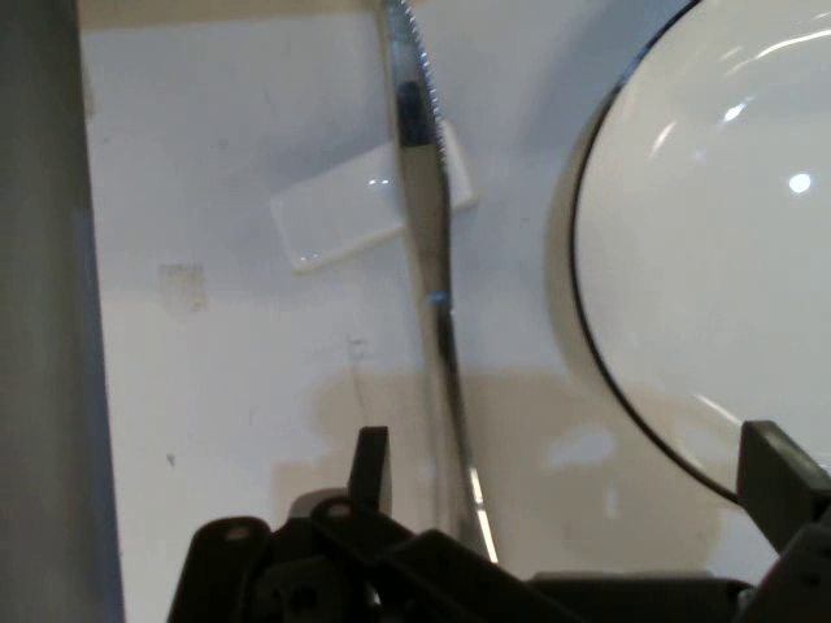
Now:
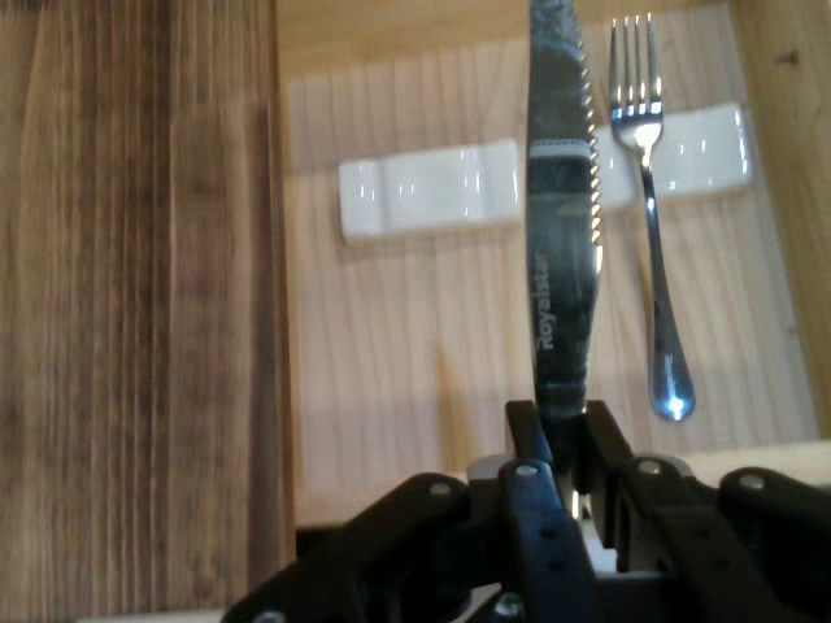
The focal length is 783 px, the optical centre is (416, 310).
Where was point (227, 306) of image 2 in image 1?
out of view
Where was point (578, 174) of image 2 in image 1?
moved
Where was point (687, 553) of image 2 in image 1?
on the gripper
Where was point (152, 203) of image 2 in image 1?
out of view
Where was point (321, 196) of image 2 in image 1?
out of view
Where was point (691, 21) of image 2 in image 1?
out of view
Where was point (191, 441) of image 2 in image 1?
out of view
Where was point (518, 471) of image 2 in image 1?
on the gripper
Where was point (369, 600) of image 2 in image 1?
on the gripper
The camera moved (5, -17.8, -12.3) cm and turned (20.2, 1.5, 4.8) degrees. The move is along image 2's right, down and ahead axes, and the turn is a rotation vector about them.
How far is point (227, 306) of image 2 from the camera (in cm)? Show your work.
Match in image 1: out of view, so can't triangulate
Depth ≈ 34.5 cm
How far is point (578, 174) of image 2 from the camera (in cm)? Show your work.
Match in image 1: it moved, so can't triangulate
Depth ≈ 16.2 cm
